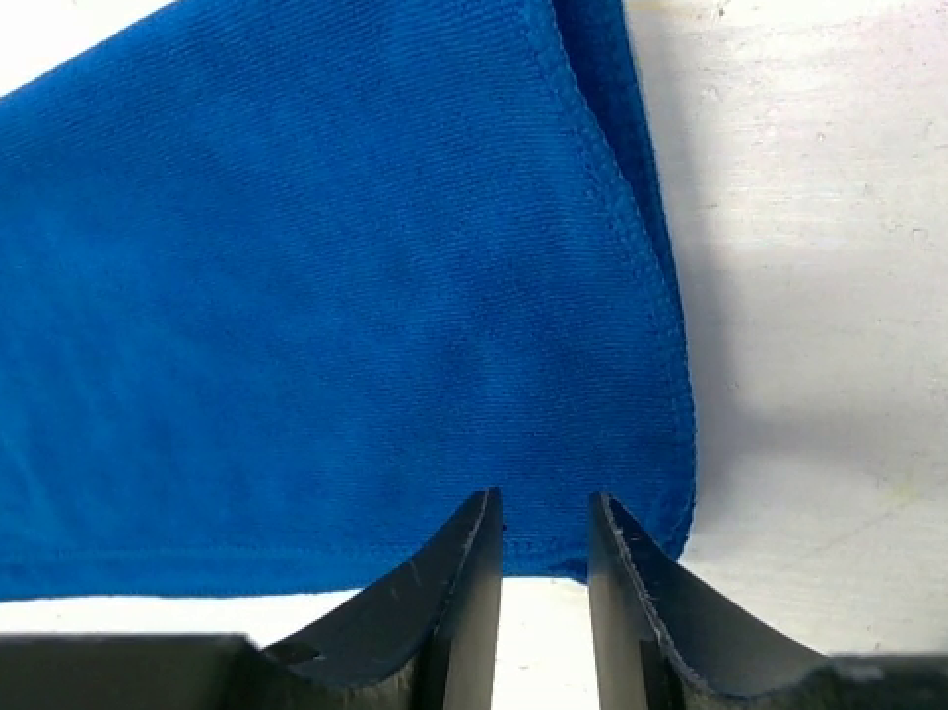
Is the blue cloth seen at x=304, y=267 leftwards compared to the claw? Return a boolean.
=> true
would 3 cm of forward travel leave the gripper short of the blue cloth
Return a boolean.
=> true
